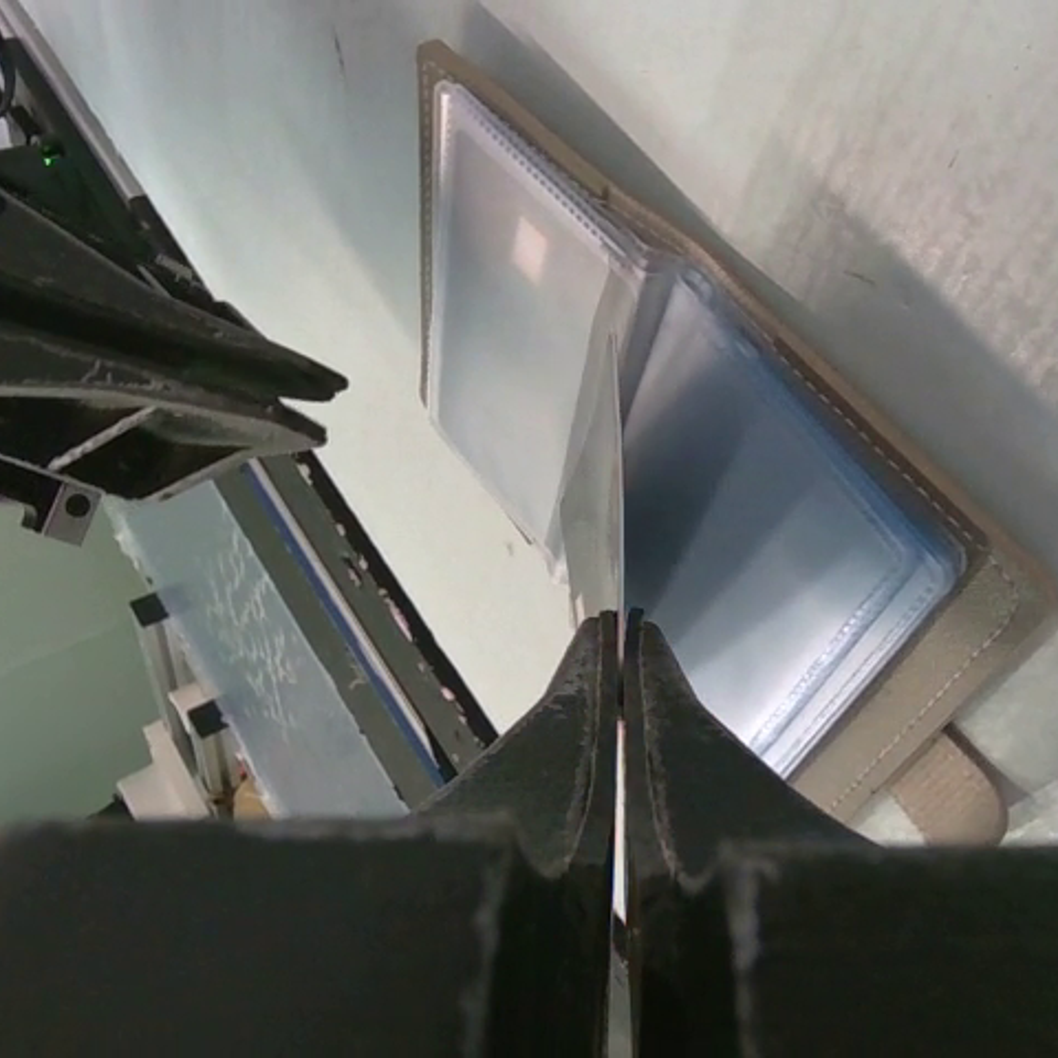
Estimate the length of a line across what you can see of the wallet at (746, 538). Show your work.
Actual size ≈ 16.4 cm
Endpoints: (422, 207), (995, 793)
Apparent size = √((995 − 422)² + (793 − 207)²) = 820 px
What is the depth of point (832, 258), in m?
0.143
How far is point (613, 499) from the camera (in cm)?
18.4
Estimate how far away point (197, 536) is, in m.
0.602
